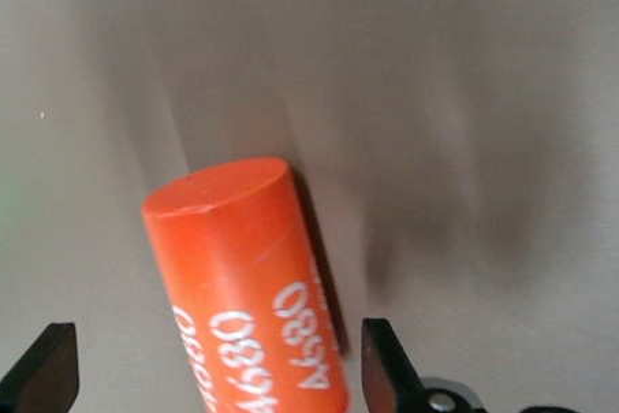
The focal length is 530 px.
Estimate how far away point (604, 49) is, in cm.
11.5
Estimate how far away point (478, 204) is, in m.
0.140
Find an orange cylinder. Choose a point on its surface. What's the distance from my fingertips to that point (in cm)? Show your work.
Where the fingertips would meet: pixel (221, 336), depth: about 16.4 cm
Orange cylinder: pixel (246, 327), depth: about 13.6 cm
Ahead = object depth - fingertip depth = 13.6 - 16.4 = -2.8 cm
Right of the fingertips: about 0.8 cm
Down from the fingertips: about -1.3 cm
Distance = sqrt(ahead^2 + right^2 + down^2) = sqrt((-2.8)^2 + 0.8^2 + (-1.3)^2) = 3.2 cm
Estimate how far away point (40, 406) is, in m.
0.126
